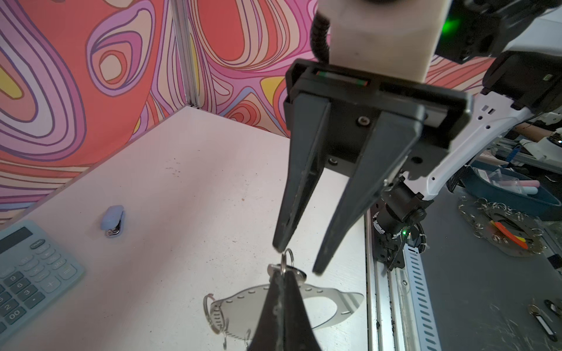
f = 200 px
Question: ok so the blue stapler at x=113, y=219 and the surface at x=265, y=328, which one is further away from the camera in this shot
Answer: blue stapler at x=113, y=219

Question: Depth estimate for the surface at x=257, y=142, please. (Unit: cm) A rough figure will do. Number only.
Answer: 69

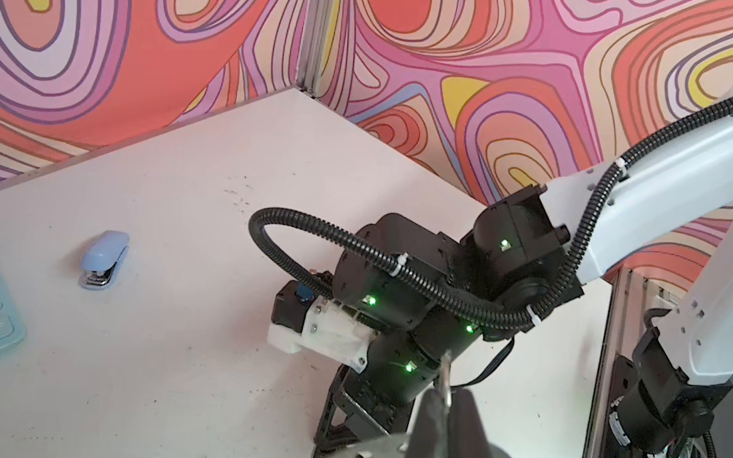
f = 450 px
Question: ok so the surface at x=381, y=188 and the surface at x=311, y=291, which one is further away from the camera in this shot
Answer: surface at x=381, y=188

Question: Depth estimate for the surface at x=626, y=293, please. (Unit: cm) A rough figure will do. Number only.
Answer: 71

